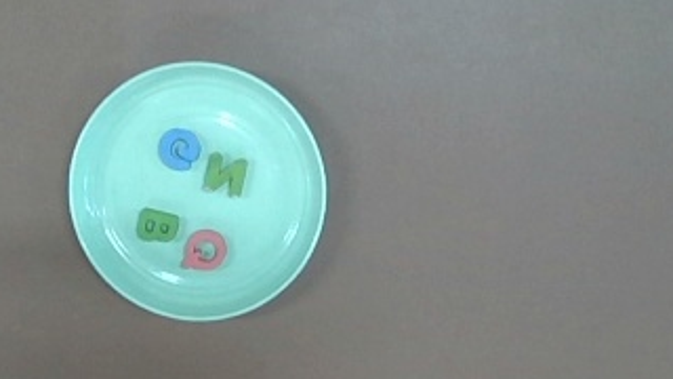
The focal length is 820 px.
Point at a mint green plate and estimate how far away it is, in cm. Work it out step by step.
Location: (200, 188)
Opposite edges: (197, 64), (197, 321)
Apparent span = 321 − 64 = 257 px
Real span ≈ 19.9 cm
Distance from the camera = focal length × real span ÷ apparent span = 820 × 19.9 ÷ 257 = 63.5 cm
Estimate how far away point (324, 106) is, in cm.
63.2
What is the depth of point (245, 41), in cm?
62.4
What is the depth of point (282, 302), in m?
0.67
